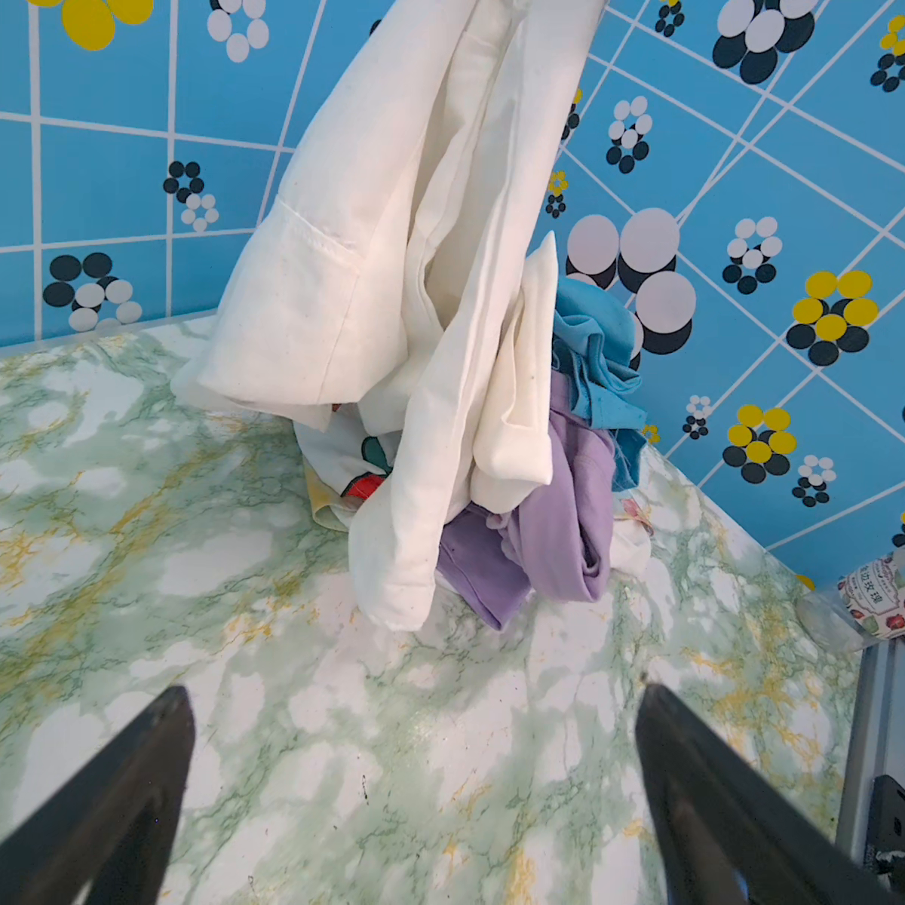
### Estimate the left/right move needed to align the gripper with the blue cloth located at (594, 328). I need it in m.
right by 0.131

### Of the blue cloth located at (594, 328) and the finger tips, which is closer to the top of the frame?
the blue cloth located at (594, 328)

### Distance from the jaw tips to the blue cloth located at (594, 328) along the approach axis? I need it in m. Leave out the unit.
0.279

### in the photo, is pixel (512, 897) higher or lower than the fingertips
lower

